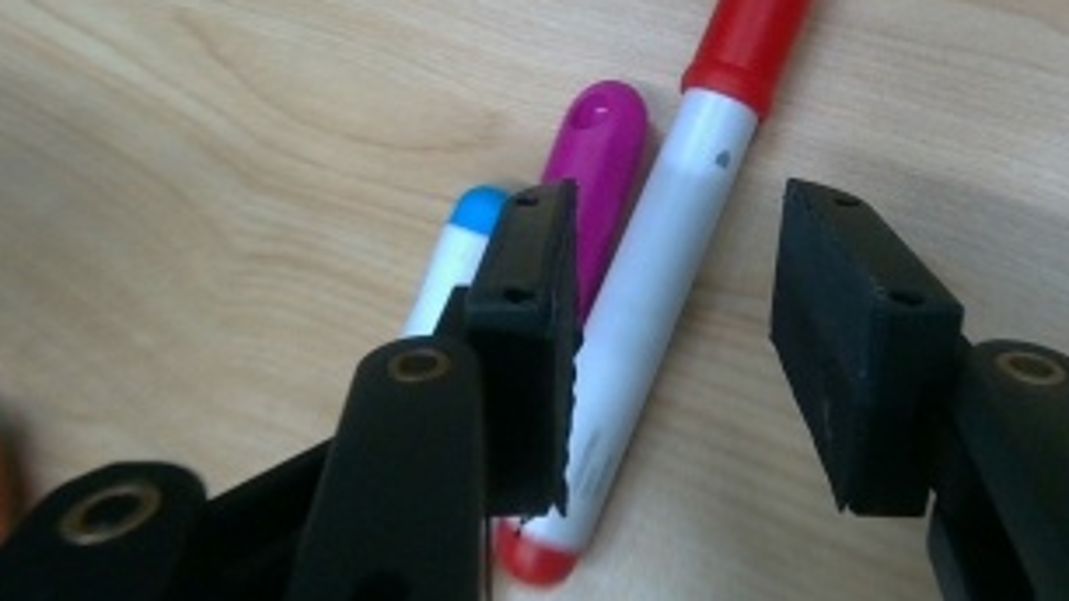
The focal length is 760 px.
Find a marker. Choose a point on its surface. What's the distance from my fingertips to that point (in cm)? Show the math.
Where the fingertips would meet: pixel (663, 256), depth: about 11.2 cm
Marker: pixel (756, 22), depth: about 13.5 cm
Ahead = object depth - fingertip depth = 13.5 - 11.2 = 2.3 cm
Right of the fingertips: about 1.9 cm
Down from the fingertips: about -4.0 cm
Distance = sqrt(ahead^2 + right^2 + down^2) = sqrt(2.3^2 + 1.9^2 + (-4.0)^2) = 5.0 cm
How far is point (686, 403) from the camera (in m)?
0.138
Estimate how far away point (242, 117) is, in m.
0.181
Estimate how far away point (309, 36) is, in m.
0.181
